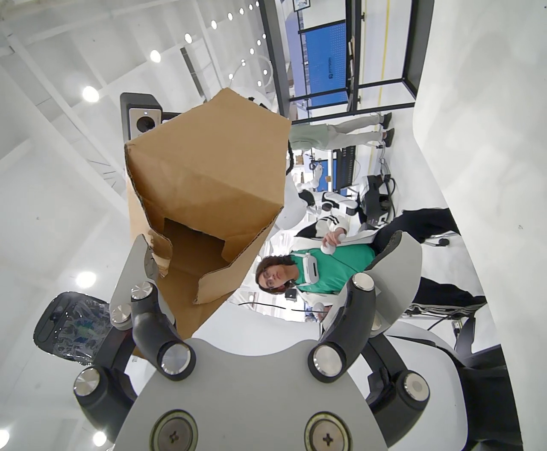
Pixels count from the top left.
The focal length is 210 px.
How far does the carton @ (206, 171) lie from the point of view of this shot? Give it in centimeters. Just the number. 11
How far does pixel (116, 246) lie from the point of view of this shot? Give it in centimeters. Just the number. 300
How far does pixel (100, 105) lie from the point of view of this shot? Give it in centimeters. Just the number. 280
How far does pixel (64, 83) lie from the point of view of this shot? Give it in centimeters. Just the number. 245
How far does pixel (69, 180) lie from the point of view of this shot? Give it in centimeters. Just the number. 252
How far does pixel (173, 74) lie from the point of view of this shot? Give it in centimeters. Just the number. 359
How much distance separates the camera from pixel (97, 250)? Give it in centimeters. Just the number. 279
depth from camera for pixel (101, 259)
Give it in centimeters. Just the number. 284
